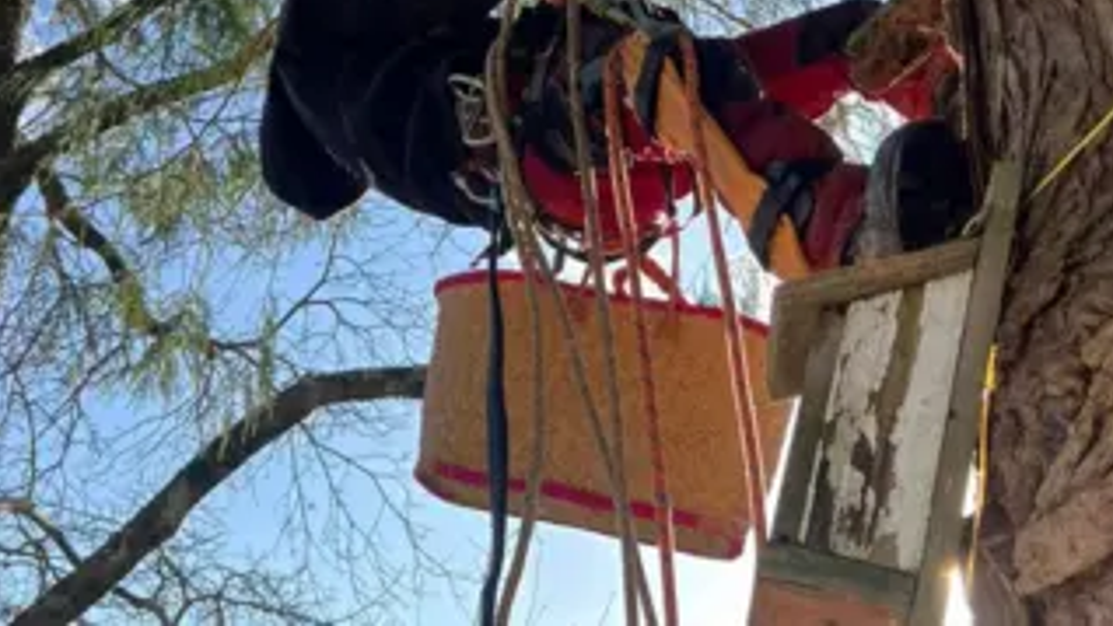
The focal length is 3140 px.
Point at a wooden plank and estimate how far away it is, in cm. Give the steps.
Position in the image: (887, 424)
Edge pixels: (859, 557), (918, 288)
Size in pixels = sqrt((918 - 859)^2 + (557 - 288)^2) = 275 px
True size ≈ 32.0 cm
Depth = focal length * true size / size in pixels = 3140 * 32.0 / 275 = 365.4 cm
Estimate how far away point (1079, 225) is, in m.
3.625
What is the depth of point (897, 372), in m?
3.678
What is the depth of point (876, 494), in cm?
361.7
